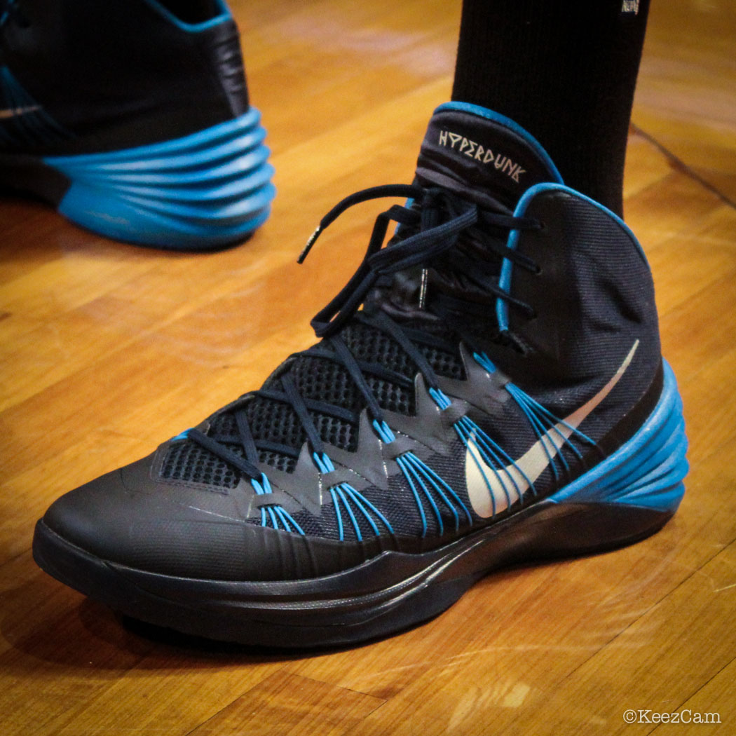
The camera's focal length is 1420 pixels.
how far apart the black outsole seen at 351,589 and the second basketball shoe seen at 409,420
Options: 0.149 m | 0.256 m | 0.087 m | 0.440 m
0.087 m
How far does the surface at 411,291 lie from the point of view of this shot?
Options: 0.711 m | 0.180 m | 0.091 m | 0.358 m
0.711 m
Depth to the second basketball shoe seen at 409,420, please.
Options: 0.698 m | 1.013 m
0.698 m
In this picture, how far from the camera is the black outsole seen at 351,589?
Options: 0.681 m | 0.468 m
0.681 m
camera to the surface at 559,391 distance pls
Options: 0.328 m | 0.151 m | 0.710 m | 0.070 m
0.710 m
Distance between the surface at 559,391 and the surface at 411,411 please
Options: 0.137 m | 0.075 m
0.075 m
